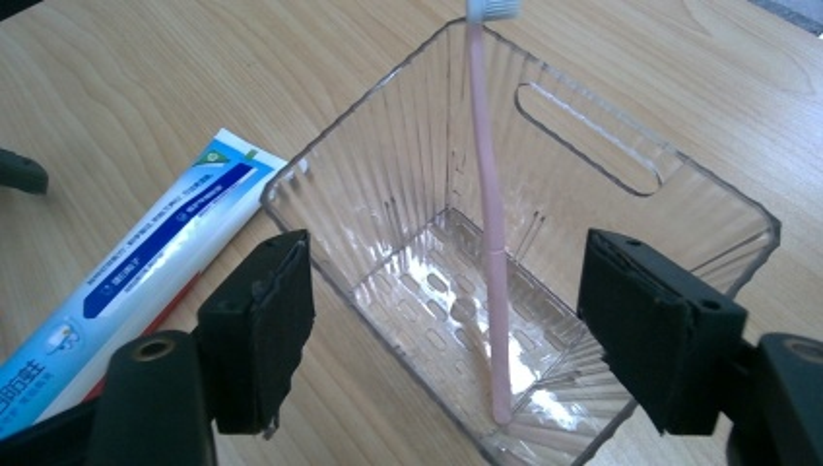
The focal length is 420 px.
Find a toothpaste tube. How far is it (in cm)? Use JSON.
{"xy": [119, 305], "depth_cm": 19.5}
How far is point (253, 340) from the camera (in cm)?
6.8
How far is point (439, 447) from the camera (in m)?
0.188
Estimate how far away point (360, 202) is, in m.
0.168
